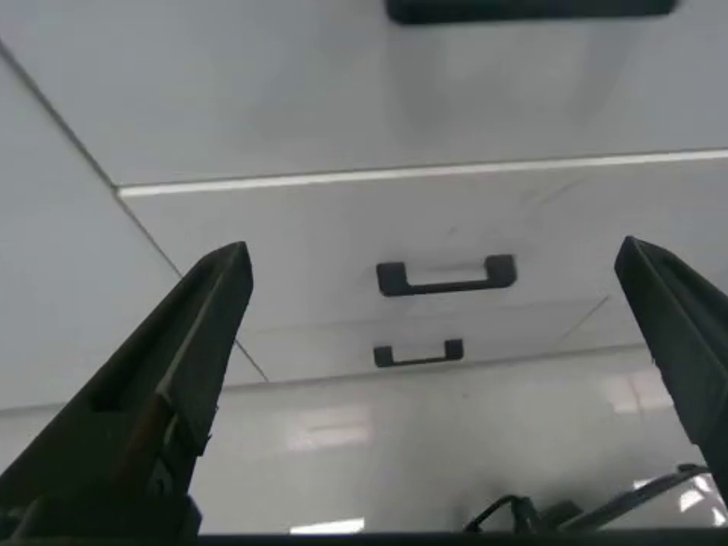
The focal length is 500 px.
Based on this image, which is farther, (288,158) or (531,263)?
(531,263)

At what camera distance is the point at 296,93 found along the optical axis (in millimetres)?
236

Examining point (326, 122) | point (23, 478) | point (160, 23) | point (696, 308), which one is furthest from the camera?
point (326, 122)

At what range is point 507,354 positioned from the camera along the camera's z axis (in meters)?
0.68

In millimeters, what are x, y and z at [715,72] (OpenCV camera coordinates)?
(186, -107, 247)

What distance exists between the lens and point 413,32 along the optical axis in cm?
21.1

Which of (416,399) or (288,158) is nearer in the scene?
(288,158)

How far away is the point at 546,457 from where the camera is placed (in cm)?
73.1

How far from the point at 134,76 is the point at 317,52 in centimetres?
8.0

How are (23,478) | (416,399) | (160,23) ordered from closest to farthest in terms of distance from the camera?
(23,478) → (160,23) → (416,399)

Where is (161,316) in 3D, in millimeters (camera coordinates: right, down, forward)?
(-39, 8, 97)

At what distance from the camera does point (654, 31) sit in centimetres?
22.1

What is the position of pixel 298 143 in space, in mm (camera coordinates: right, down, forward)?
(-35, -69, 266)

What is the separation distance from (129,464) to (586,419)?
0.81 meters

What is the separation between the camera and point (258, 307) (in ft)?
1.45

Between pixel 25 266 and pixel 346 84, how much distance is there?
0.26m

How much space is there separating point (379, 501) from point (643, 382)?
46.8 cm

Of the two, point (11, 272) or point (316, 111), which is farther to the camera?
point (11, 272)

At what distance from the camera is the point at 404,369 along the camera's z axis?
2.505ft

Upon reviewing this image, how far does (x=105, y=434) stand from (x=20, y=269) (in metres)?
0.34

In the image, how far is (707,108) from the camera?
0.894 feet

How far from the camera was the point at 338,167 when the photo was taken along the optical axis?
28.7cm

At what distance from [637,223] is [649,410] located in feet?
1.70
